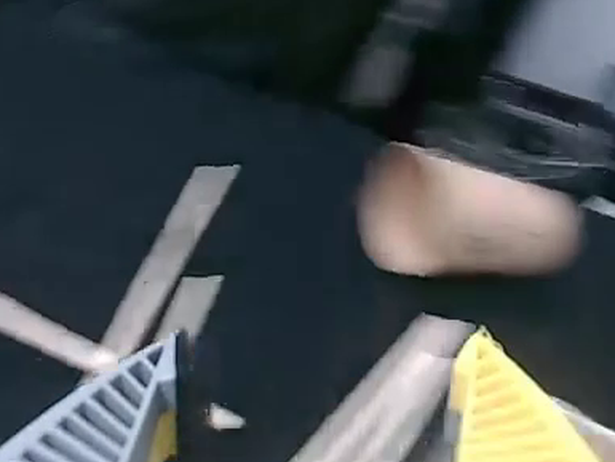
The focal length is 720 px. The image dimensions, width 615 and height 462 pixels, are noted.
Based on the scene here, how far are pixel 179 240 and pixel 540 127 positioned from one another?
122.4 centimetres

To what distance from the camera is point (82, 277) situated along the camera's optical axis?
34.9 cm

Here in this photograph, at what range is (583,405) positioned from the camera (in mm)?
376

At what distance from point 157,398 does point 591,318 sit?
34.9 centimetres

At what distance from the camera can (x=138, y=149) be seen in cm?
40.4

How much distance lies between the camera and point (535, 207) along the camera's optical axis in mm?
397

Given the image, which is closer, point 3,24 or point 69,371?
point 69,371

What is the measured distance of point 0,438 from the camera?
0.963ft

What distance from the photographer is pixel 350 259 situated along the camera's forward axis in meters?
0.40

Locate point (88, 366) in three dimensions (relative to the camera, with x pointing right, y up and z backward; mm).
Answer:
(-99, -62, -322)

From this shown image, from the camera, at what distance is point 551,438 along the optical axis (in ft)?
0.33

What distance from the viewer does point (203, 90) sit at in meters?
0.45

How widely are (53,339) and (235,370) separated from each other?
86 millimetres

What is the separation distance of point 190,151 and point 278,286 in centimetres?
9.9

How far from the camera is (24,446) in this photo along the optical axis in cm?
9.3

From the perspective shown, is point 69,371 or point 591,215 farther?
point 591,215

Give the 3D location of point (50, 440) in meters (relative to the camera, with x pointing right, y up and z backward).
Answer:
(-0.035, -0.029, -0.096)

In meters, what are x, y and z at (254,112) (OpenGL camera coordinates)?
(-0.032, 0.073, -0.442)

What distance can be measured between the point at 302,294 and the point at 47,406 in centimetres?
13.7

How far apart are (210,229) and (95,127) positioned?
94mm
